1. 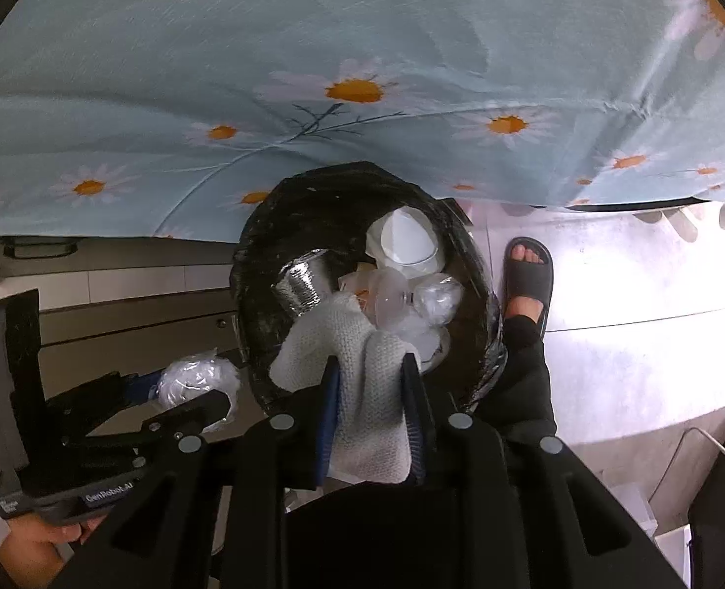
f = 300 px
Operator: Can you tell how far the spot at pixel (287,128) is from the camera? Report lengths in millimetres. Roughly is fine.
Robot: 133 mm.
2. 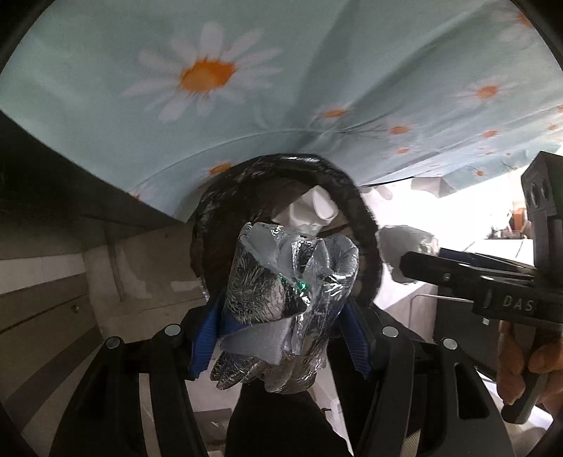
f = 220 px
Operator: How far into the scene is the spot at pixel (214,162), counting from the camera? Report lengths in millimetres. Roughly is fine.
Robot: 189 mm.
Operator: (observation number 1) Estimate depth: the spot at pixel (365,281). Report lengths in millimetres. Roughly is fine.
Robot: 302 mm.
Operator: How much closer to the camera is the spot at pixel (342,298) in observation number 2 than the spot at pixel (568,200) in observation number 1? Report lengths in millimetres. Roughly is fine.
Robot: 144 mm.
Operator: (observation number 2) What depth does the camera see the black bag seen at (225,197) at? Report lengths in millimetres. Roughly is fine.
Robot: 230 mm.
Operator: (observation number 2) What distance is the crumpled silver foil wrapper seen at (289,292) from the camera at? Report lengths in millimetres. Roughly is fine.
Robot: 81 mm.
